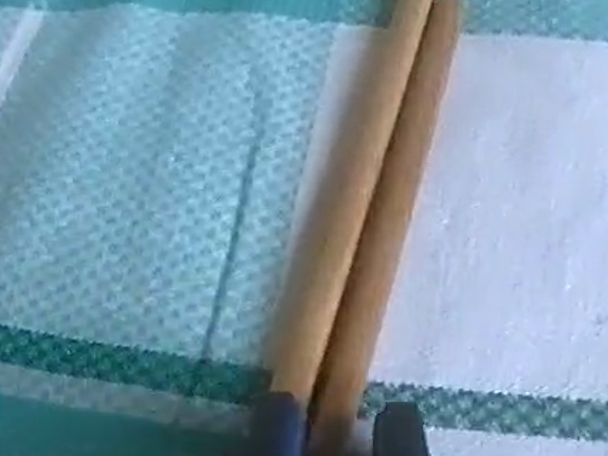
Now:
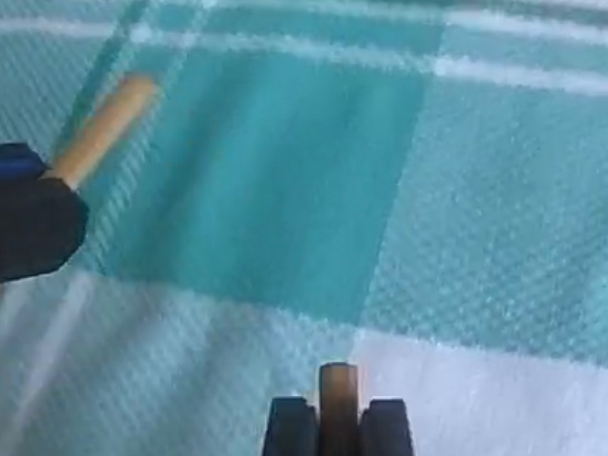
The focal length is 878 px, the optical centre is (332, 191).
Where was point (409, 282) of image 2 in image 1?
out of view
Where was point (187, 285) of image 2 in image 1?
[148, 3]
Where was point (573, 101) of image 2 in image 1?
out of view
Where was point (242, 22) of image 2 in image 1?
out of view
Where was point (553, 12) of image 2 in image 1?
out of view
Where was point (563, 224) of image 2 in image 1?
out of view
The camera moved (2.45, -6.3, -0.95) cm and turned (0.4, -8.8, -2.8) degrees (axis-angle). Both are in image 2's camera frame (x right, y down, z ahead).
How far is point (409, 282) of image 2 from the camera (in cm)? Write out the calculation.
Same point in image 1: out of view, so can't triangulate
Depth by eye ≈ 19.1 cm
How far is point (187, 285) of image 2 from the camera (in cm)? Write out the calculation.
Same point in image 1: (148, 3)
Lens distortion: too large to triangulate
Depth by eye ≈ 20.0 cm
